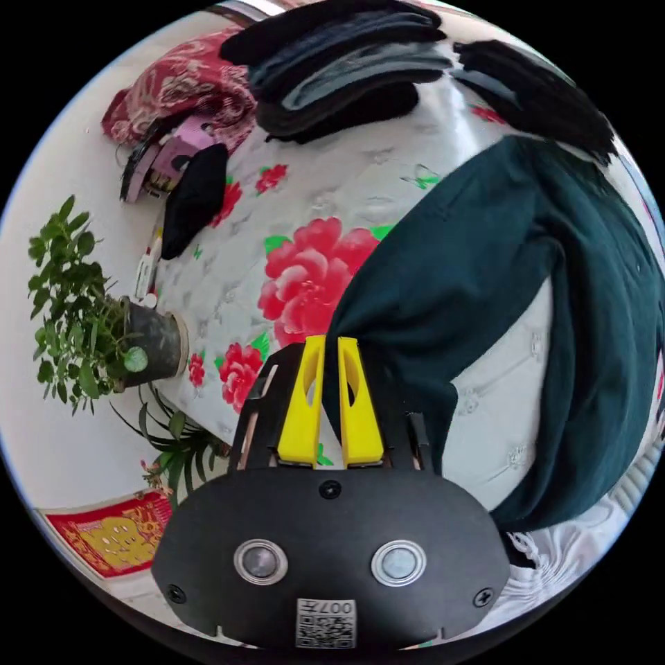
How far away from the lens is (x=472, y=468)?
0.622 ft

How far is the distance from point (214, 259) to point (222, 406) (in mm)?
353

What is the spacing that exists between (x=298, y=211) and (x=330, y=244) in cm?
10.7

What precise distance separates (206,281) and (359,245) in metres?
0.39

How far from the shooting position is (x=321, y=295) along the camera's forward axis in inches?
11.36

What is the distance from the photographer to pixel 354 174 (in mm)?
270

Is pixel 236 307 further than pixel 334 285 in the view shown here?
Yes

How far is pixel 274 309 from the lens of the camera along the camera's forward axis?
324mm

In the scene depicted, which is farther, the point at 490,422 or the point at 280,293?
the point at 280,293

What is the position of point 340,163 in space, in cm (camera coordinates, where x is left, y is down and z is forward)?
(-1.2, -32.8, 28.1)

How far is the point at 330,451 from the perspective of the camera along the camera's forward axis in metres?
0.27

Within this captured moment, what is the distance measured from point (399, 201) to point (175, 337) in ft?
1.90

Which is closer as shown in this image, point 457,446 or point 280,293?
point 457,446

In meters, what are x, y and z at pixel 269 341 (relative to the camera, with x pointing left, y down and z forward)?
(0.113, 0.007, 0.329)

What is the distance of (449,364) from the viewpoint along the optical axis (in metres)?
0.21

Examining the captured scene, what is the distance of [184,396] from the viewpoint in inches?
17.97

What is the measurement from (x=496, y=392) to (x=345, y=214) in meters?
0.34

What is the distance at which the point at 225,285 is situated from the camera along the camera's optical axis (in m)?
0.38

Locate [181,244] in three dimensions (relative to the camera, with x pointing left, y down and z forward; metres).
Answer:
(0.482, -0.290, 0.459)

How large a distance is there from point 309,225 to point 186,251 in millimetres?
476

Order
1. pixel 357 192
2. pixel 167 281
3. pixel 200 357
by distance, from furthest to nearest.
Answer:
pixel 167 281 → pixel 200 357 → pixel 357 192

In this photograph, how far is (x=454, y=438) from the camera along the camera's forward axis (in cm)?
20.8

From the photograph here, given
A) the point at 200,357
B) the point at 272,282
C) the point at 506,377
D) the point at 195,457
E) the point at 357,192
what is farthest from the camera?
the point at 195,457
